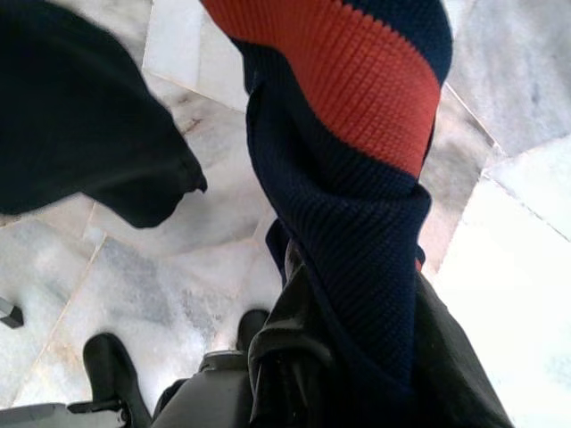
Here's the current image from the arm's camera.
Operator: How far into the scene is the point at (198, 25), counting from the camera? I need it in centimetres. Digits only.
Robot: 71.2
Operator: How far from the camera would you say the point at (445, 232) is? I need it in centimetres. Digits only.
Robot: 62.8
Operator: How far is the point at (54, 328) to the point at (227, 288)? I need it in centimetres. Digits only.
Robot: 31.0
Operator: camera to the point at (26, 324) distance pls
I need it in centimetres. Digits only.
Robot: 62.2
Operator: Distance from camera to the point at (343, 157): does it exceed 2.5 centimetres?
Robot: yes
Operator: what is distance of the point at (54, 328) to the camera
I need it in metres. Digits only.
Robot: 0.619
